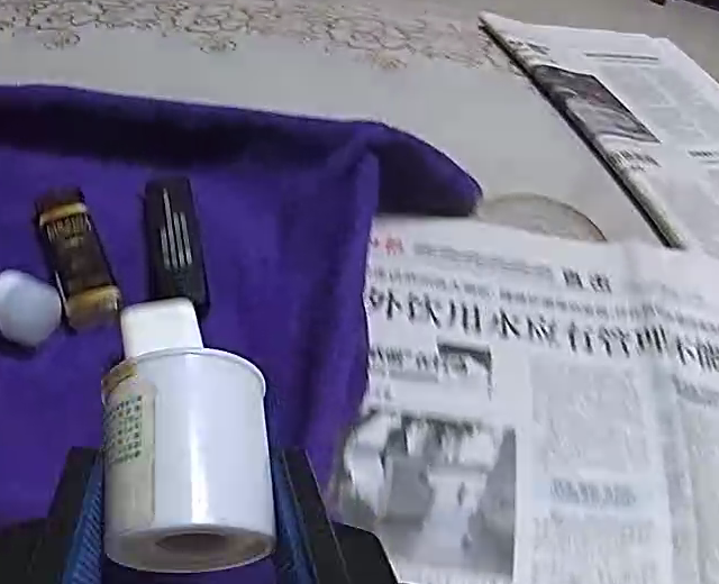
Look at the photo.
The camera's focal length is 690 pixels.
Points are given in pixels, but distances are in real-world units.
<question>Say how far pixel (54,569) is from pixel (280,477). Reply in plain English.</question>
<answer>Best guess: 4.2 centimetres.</answer>
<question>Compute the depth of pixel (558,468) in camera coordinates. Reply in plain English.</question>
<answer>24.3 centimetres, roughly.</answer>
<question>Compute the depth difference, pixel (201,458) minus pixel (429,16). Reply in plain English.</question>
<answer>Something like -40.3 centimetres.</answer>
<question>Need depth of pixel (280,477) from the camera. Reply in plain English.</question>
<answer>Around 11.1 centimetres.</answer>
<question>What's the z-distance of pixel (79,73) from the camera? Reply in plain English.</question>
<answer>I'd estimate 39.6 centimetres.</answer>
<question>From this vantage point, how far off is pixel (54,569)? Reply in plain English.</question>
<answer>Roughly 7.9 centimetres.</answer>
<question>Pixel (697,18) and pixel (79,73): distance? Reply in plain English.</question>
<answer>That's roughly 207.6 centimetres.</answer>
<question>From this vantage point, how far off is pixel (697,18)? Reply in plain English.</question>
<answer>Depth: 188.0 centimetres.</answer>
